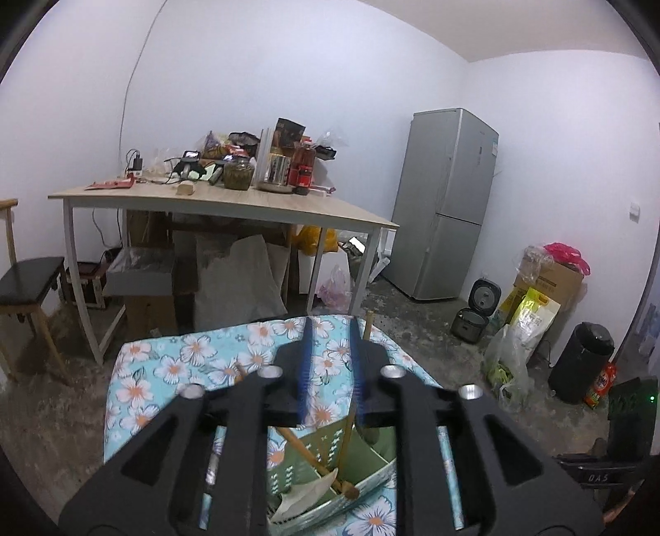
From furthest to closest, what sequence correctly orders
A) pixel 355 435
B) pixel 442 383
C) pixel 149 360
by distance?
pixel 442 383, pixel 149 360, pixel 355 435

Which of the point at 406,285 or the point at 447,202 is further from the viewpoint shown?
the point at 406,285

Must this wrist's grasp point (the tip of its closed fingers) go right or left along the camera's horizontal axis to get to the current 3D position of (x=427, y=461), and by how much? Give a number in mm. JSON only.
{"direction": "right", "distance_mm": 21}

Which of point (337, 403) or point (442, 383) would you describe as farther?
point (442, 383)

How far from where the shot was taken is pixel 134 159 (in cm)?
91.5

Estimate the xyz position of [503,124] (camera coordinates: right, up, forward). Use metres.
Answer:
(1.614, 1.299, 1.715)

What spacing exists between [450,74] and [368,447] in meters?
3.096

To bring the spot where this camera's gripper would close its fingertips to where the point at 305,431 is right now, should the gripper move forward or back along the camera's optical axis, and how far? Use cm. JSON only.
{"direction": "forward", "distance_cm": 16.9}

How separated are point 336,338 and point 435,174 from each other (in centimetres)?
172.8

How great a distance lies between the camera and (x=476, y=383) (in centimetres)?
111.1

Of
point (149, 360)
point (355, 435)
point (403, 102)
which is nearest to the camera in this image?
point (355, 435)

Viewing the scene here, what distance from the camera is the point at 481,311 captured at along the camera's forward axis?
5.209 feet

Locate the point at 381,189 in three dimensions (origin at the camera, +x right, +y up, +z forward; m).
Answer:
(0.455, 0.669, 2.224)

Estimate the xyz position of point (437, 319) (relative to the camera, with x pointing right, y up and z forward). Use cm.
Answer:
(80.3, -43.2, 178.2)

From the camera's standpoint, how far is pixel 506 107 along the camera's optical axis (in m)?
1.637

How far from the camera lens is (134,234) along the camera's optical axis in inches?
44.02

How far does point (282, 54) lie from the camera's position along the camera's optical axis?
1480 millimetres

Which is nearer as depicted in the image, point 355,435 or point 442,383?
point 355,435

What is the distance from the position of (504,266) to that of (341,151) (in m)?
1.706

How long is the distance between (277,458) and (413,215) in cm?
205.4

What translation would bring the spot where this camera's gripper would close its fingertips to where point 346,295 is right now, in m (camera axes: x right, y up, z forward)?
(0.093, -0.168, 1.411)

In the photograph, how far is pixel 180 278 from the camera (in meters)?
0.975

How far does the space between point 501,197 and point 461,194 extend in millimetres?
508

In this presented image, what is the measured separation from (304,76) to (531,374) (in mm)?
2744

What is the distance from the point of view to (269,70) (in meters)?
1.508

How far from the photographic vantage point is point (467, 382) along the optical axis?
43.89 inches

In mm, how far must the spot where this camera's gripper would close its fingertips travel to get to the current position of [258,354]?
347
